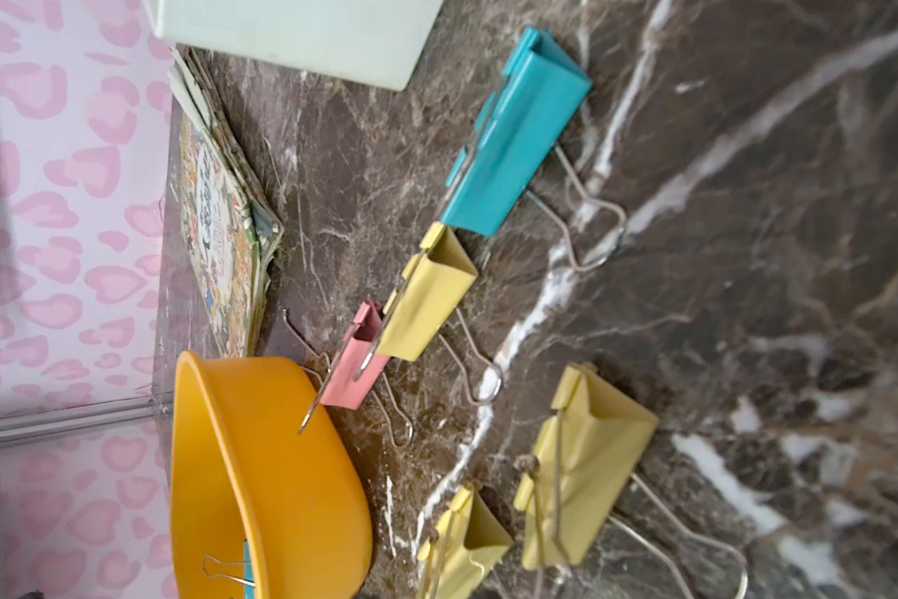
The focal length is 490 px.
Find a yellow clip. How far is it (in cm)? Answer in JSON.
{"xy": [607, 428], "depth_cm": 11.9}
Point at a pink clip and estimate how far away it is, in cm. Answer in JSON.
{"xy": [346, 389], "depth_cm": 23.4}
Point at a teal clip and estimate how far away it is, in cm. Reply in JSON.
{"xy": [525, 114], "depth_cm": 13.0}
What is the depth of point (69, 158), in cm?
55.7
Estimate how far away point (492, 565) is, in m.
0.174
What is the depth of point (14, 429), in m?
0.798
